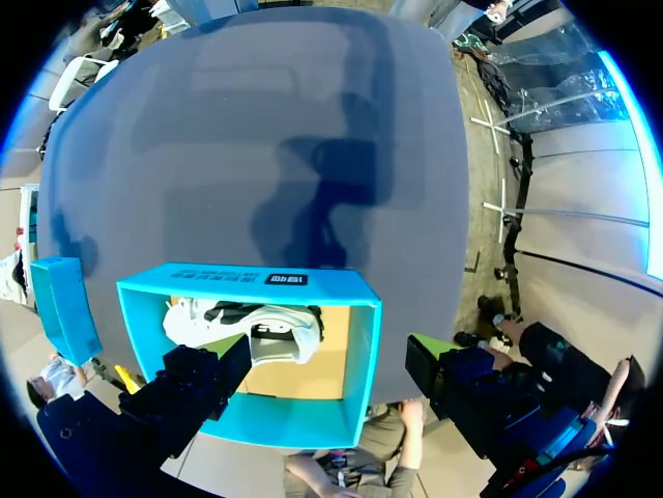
At what distance from the camera does the spot at pixel <168, 117> appear?

around 29.4 centimetres

At what distance from the camera does the spot at pixel <247, 167> appear?

around 33.1 centimetres

At what distance from the camera does the spot at pixel <353, 98> appear?

around 32.4 centimetres

At what distance from the camera does the spot at pixel <384, 184> appear?

around 35.3 centimetres

At what distance from the camera does the spot at pixel <466, 181> appear?

around 36.4 centimetres

At what distance from the camera does the spot at pixel <300, 384> appear?

around 39.6 centimetres

Does the spot at pixel <309, 439> lie beyond 20 centimetres of the camera? Return a boolean.

true

How far would I have to move to get from the spot at pixel <168, 117> to the spot at pixel <466, 181> in a straight line?

around 63.1 centimetres

